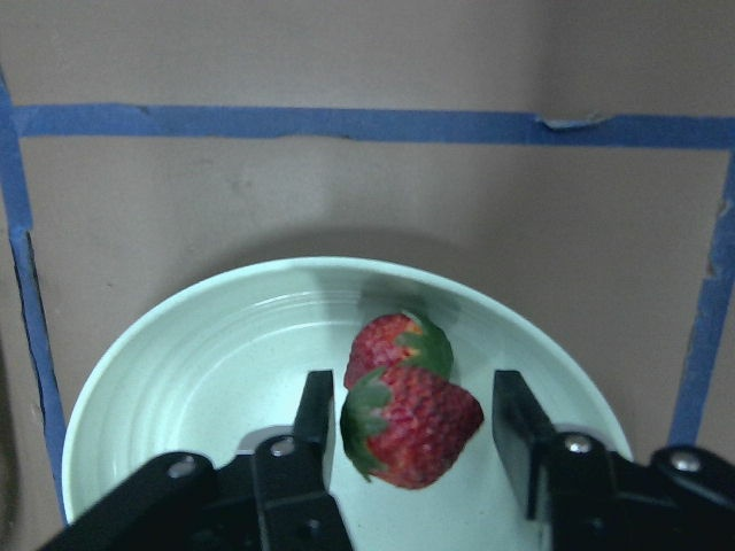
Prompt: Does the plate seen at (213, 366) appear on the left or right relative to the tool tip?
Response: left

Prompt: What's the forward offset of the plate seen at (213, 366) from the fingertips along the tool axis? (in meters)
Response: 0.028 meters

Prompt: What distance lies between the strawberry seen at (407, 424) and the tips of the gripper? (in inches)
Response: 0.8 inches

